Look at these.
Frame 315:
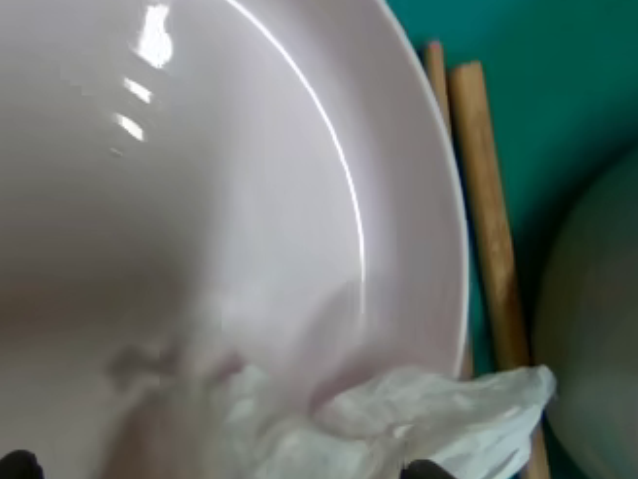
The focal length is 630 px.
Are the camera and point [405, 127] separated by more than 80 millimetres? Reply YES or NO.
YES
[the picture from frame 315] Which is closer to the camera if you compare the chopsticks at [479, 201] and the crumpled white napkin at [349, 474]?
The crumpled white napkin
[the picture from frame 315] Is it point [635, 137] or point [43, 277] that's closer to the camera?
Point [43, 277]
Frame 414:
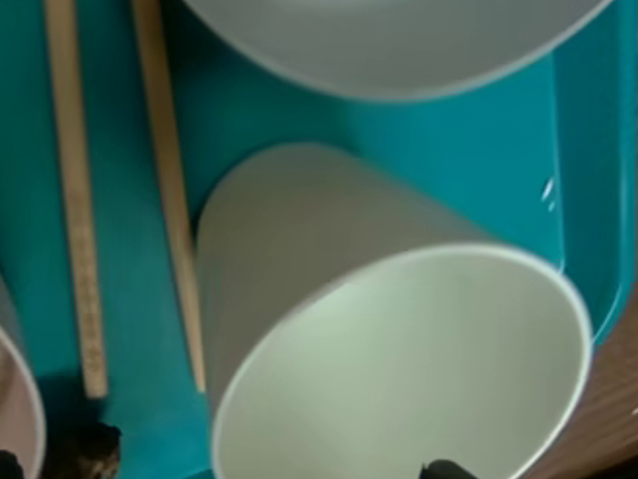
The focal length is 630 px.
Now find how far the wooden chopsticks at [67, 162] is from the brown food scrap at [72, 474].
Around 96 millimetres
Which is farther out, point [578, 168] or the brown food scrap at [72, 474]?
Point [578, 168]
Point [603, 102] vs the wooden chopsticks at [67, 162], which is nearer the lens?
The wooden chopsticks at [67, 162]
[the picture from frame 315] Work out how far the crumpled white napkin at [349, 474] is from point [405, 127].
Around 71 millimetres
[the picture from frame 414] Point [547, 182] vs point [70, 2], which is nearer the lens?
Point [70, 2]
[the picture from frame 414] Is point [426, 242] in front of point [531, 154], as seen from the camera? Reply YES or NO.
YES
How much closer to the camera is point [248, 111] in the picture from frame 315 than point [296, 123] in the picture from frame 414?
49 millimetres
